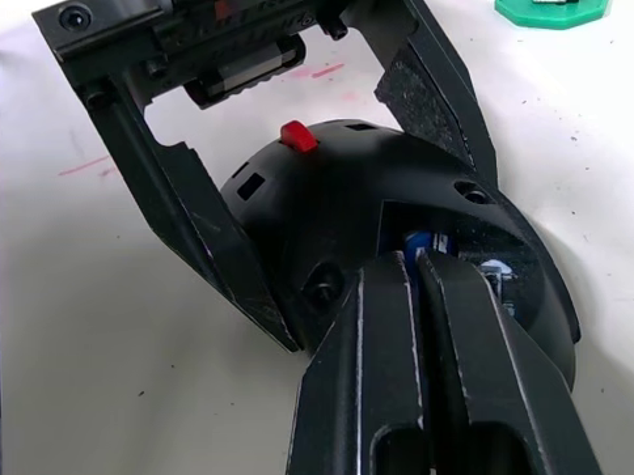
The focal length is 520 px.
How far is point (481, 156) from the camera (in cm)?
13.5
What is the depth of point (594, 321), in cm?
11.9
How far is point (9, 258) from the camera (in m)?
0.169
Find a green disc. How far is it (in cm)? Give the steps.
Location: (512, 4)
Edges: (495, 0), (608, 0)
Size in the image = 608 - 495 = 113 px
Real size ≈ 4.3 cm
Depth = focal length · real size / size in the image = 520 · 4.3 / 113 = 19.8 cm
